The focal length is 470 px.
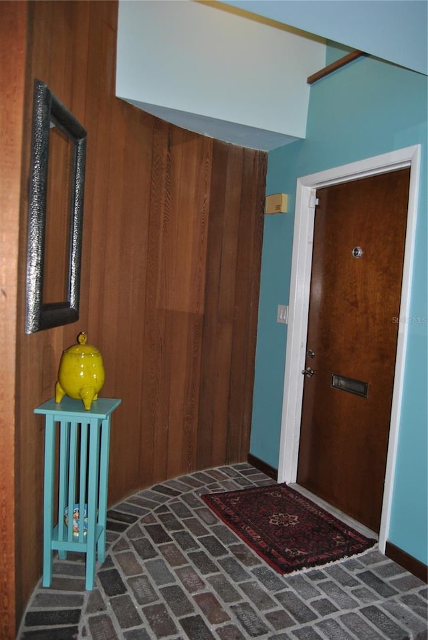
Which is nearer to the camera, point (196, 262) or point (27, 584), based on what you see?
point (27, 584)

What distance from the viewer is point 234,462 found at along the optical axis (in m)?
3.54

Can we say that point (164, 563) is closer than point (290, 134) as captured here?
Yes

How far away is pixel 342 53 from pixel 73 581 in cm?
329

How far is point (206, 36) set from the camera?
8.91ft

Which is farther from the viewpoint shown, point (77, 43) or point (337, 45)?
point (337, 45)

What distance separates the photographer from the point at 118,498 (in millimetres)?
2824

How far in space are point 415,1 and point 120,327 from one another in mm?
2050

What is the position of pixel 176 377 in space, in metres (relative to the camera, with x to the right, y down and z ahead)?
(-0.25, 0.39, 3.14)

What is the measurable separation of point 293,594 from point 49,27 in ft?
8.49

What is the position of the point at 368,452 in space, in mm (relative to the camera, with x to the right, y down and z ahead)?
(872, 747, 2666)

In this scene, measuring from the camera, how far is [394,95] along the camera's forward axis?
7.97 feet

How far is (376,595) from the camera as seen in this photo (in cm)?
213

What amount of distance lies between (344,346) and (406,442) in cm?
69

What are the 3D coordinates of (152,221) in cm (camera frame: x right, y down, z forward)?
(-38, -60, 287)

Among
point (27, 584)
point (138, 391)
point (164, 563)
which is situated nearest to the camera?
point (27, 584)

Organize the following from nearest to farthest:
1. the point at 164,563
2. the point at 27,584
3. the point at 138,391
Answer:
the point at 27,584 < the point at 164,563 < the point at 138,391

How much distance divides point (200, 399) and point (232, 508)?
766mm

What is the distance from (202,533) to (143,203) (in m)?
1.90

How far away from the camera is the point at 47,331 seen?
205cm

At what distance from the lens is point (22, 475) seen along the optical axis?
182cm

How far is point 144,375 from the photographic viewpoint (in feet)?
9.62

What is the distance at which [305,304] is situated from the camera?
3.13 meters
